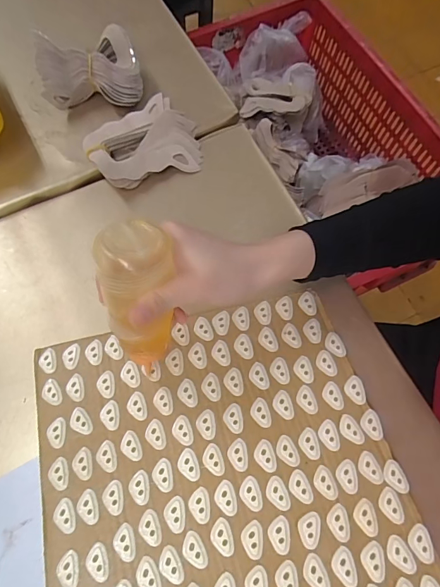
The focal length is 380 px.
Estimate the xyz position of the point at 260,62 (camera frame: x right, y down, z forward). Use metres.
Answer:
(0.080, -0.479, 0.866)

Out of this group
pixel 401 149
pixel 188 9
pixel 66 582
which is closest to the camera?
pixel 66 582

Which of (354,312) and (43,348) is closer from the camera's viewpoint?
(43,348)

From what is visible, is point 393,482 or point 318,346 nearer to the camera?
point 393,482

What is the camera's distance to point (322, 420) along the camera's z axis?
0.33 meters

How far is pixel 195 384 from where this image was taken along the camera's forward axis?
345 mm

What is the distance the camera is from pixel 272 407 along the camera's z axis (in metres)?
0.34

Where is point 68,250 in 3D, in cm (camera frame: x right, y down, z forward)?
(-16.4, -4.5, 40.8)

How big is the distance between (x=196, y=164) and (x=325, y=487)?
14.04 inches

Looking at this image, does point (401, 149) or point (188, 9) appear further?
point (188, 9)

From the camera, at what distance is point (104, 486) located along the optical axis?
295 mm

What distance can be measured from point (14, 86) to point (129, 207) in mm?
229

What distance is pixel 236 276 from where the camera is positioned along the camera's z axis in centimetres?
29.2

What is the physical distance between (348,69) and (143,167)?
612 mm

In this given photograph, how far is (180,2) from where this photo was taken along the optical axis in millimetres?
981

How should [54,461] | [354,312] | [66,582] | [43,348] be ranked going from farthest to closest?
1. [354,312]
2. [43,348]
3. [54,461]
4. [66,582]

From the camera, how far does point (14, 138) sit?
450 mm

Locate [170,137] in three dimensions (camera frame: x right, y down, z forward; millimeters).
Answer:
(-57, -171, 443)

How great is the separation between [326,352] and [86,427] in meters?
0.23

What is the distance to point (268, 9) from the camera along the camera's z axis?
828 mm

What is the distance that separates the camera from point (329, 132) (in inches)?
37.50

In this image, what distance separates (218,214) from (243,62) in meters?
0.56

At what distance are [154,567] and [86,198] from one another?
1.196 feet
